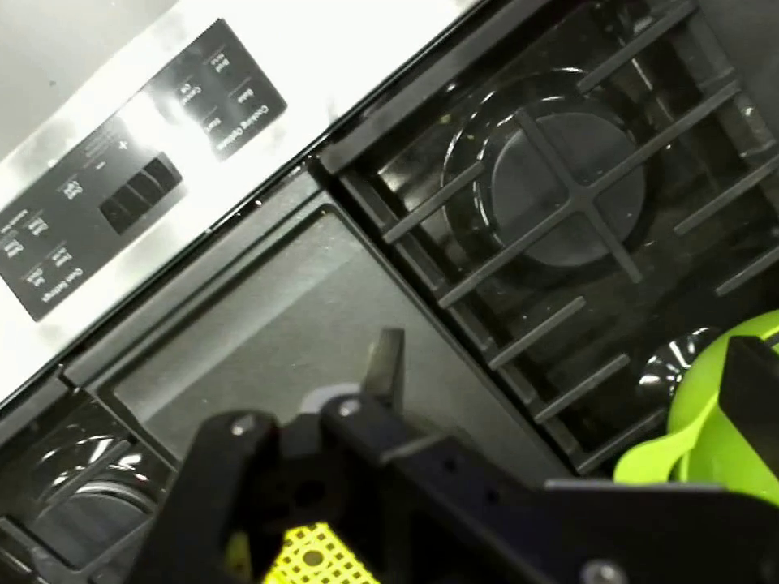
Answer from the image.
estimated width of the dark control display at [102, 195] ... 2.9 inches
the dark control display at [102, 195] estimated length ... 9.3 inches
